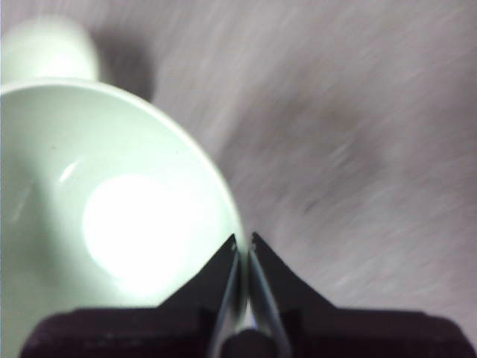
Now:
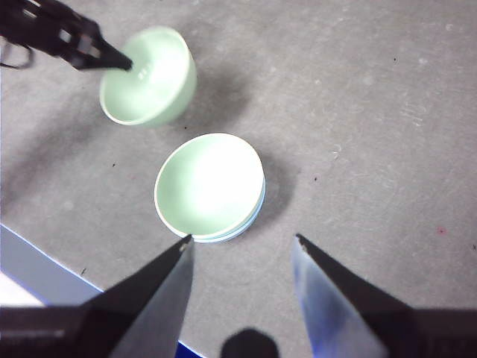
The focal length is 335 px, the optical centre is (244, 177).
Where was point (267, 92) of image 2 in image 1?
[214, 50]
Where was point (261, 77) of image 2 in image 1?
[201, 22]
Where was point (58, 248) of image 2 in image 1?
out of view
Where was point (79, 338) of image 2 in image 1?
on the gripper
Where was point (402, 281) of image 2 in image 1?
out of view
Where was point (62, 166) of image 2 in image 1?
out of view
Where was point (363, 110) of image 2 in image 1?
[385, 57]
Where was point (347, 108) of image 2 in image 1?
[356, 57]
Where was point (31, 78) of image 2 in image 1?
out of view
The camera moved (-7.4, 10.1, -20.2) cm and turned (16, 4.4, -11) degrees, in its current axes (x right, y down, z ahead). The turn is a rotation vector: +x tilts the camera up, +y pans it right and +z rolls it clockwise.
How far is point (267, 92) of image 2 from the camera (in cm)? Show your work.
Same point in image 1: (214, 50)
Lens distortion: small
Without the rotation = (214, 50) rotated by (-16, -4.4, 11) degrees = (205, 143)
Parallax in x = 205 - 267 = -62 px
Pixels from centre = 205 - 244 = -39 px
Depth = (focal length * move right - pixels from centre * move ahead) / parallax = (335 * (-7.4) - (-39) * (-20.2)) / (-62) = (-2479 - 787.8) / (-62) = -3266.8 / (-62) = 52.7 cm
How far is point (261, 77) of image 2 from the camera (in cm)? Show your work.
Same point in image 1: (201, 22)
Lens distortion: small
Without the rotation = (201, 22) rotated by (-16, -4.4, 11) degrees = (199, 116)
Parallax in x = 199 - 261 = -62 px
Pixels from centre = 199 - 244 = -45 px
Depth = (focal length * move right - pixels from centre * move ahead) / parallax = (335 * (-7.4) - (-45) * (-20.2)) / (-62) = (-2479 - 909) / (-62) = -3388 / (-62) = 54.6 cm
